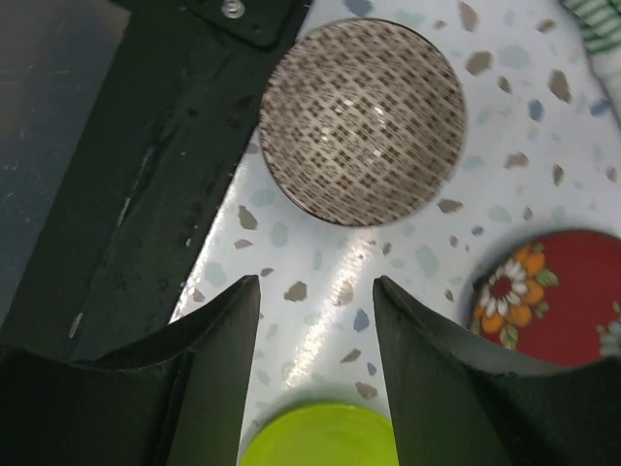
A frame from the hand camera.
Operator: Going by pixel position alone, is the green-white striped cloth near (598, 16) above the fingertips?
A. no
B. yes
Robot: B
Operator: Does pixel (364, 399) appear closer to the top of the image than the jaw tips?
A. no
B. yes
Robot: A
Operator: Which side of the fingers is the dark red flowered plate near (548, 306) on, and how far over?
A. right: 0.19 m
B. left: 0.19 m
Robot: A
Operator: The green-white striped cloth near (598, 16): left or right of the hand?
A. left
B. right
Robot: B
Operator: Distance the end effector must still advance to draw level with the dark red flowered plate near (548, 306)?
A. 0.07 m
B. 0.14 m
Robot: A
